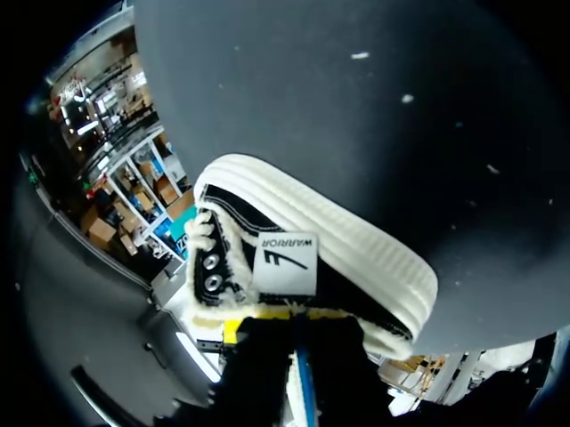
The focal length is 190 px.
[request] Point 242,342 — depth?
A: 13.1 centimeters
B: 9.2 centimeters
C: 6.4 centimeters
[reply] C
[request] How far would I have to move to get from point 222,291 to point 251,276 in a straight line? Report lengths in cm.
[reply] 2.0 centimeters
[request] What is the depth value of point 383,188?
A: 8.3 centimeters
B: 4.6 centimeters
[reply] A
